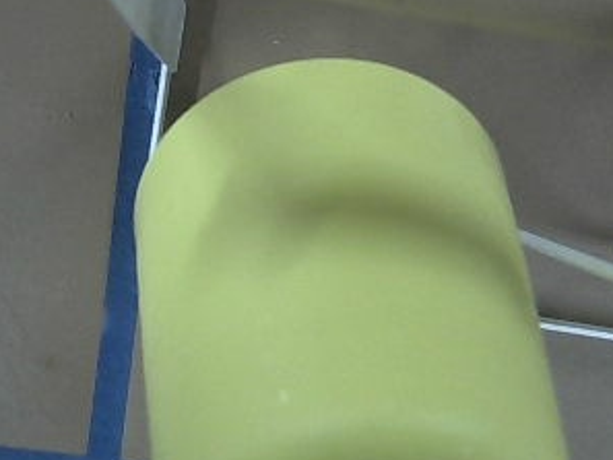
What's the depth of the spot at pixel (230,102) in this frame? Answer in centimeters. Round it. 17 centimeters
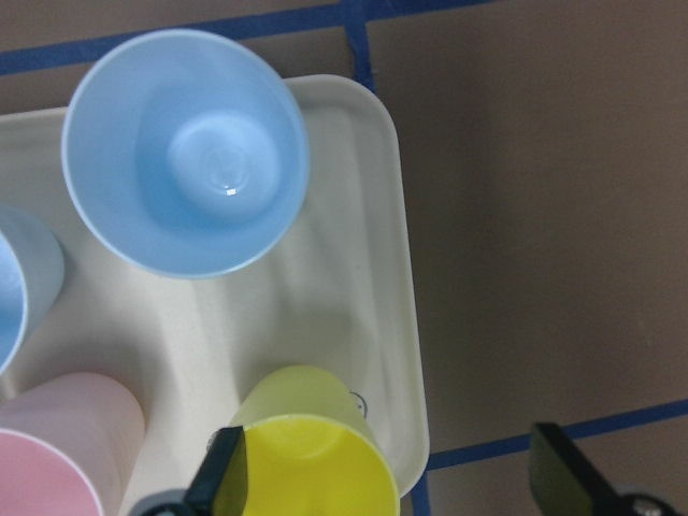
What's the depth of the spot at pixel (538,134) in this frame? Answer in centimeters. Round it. 26 centimeters
